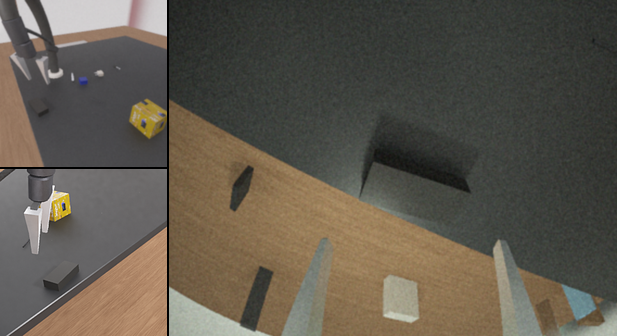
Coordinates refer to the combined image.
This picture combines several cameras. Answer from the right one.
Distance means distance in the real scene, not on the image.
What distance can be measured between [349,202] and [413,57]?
132.0 cm

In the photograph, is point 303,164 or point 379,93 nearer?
point 379,93

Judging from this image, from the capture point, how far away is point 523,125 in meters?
0.210

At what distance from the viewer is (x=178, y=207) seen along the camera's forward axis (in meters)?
1.522

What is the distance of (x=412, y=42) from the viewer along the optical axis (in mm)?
176

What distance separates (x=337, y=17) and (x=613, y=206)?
423mm

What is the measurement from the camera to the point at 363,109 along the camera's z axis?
0.207m

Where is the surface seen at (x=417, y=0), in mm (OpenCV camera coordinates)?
(16, -126, 157)

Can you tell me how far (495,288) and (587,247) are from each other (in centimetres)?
208.1

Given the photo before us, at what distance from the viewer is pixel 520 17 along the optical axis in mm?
157

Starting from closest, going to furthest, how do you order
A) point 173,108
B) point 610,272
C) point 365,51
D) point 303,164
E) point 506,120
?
point 365,51
point 506,120
point 303,164
point 610,272
point 173,108

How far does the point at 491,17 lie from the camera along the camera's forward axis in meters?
0.160

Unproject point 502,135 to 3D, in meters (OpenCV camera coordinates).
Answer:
(0.102, -0.032, 0.216)

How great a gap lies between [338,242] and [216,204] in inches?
37.43

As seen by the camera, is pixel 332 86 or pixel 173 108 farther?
pixel 173 108

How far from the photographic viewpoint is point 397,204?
0.232 meters

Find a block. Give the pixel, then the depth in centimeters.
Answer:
(413, 188), 22.2 centimeters

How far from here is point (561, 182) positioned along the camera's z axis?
24.4cm
